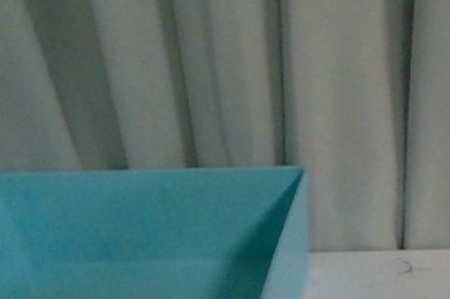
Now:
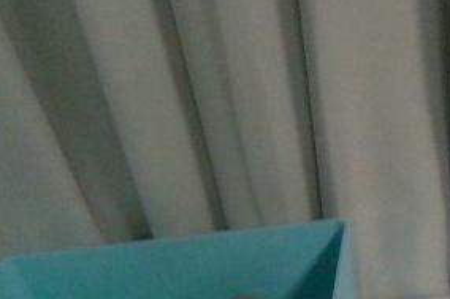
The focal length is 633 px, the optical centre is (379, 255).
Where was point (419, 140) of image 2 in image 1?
[378, 101]
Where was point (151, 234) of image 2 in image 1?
[127, 166]
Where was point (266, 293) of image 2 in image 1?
[228, 230]
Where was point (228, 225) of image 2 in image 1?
[199, 165]
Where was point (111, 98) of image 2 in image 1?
[103, 32]
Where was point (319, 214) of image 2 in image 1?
[282, 163]
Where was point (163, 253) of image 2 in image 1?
[137, 183]
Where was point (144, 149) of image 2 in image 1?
[129, 83]
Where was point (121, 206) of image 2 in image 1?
[101, 137]
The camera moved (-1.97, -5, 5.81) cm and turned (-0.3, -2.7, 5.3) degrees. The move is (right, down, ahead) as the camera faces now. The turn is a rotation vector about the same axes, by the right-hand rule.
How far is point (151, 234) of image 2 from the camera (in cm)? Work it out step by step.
In image 1: (127, 166)
Lens distortion: small
Without the rotation = (127, 166) rotated by (0.3, 2.7, -5.3) degrees = (154, 186)
Parallax in y = 186 - 234 = -48 px
Pixels from centre = 186 - 255 = -69 px
Depth = (focal length · move down - pixels from centre · move ahead) / parallax = (633 · (-5) - (-69) · 5.81) / (-48) = (-3165 - (-400.89)) / (-48) = -2764.11 / (-48) = 57.6 cm
